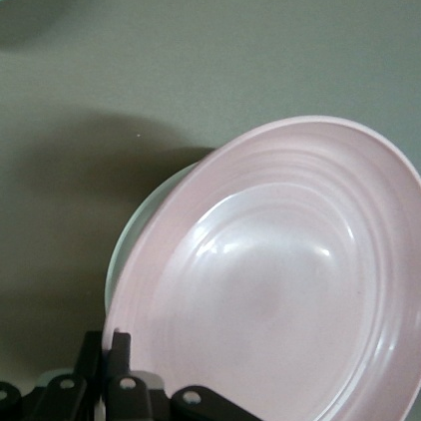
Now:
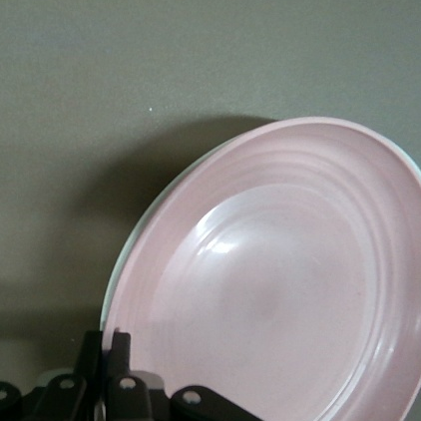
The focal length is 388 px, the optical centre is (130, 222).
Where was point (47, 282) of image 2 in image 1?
[72, 250]
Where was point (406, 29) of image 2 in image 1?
[309, 77]
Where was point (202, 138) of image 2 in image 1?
[172, 153]
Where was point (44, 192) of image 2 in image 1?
[70, 190]
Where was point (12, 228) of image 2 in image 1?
[50, 214]
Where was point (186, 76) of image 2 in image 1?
[161, 113]
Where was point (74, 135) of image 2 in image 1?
[89, 153]
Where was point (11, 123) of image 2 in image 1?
[50, 146]
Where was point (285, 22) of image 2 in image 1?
[226, 75]
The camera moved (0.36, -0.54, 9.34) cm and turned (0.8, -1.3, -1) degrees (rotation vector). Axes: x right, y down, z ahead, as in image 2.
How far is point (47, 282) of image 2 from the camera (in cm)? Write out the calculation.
In image 1: (72, 250)
Lens distortion: small
With the camera's turn undone = (72, 250) rotated by (-0.8, 1.3, 1) degrees = (80, 254)
Parallax in x = 80 - 47 = 33 px
Pixels from centre = 80 - 130 = -50 px
Depth = (focal length * move right - pixels from centre * move ahead) / parallax = (388 * 0.36 - (-50) * 9.34) / 33 = (139.68 - (-467)) / 33 = 606.68 / 33 = 18.4 cm
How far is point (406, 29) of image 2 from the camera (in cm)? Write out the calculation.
In image 1: (309, 77)
Lens distortion: small
With the camera's turn undone = (309, 77) rotated by (-0.8, 1.3, 1) degrees = (321, 85)
Parallax in x = 321 - 406 = -85 px
Pixels from centre = 321 - 130 = 191 px
Depth = (focal length * move right - pixels from centre * move ahead) / parallax = (388 * 0.36 - 191 * 9.34) / (-85) = (139.68 - 1783.94) / (-85) = -1644.26 / (-85) = 19.3 cm
